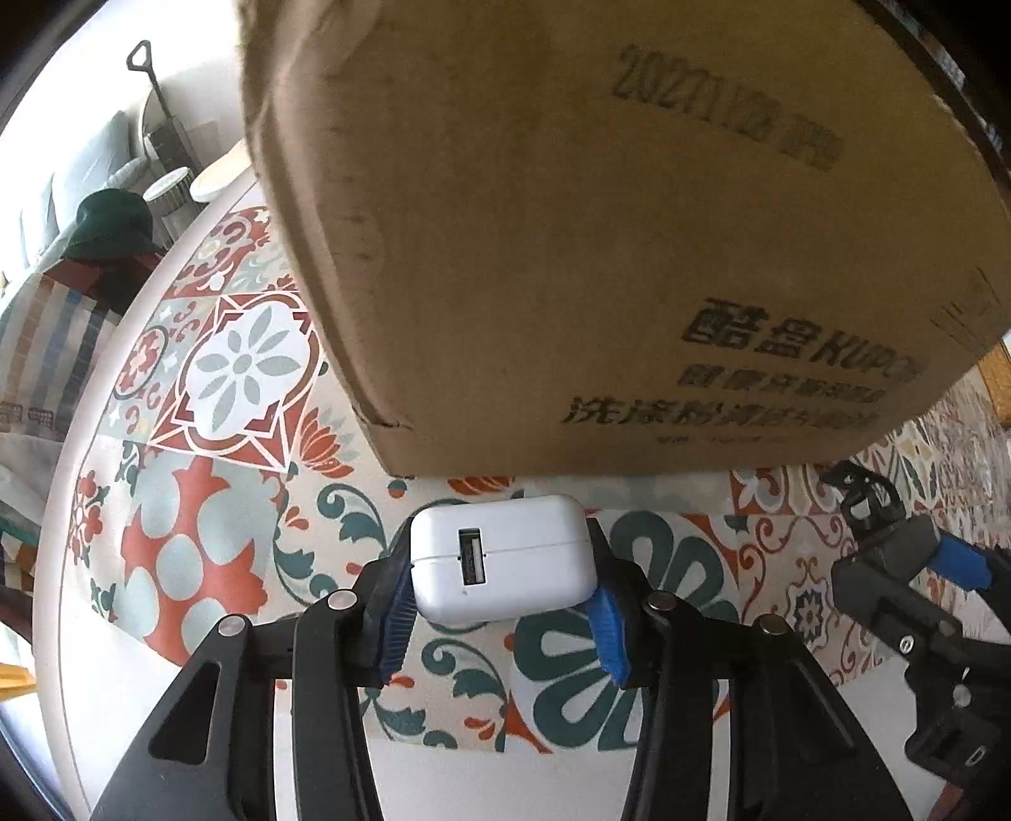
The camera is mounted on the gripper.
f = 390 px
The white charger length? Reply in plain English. Somewhere around 4.3 cm.
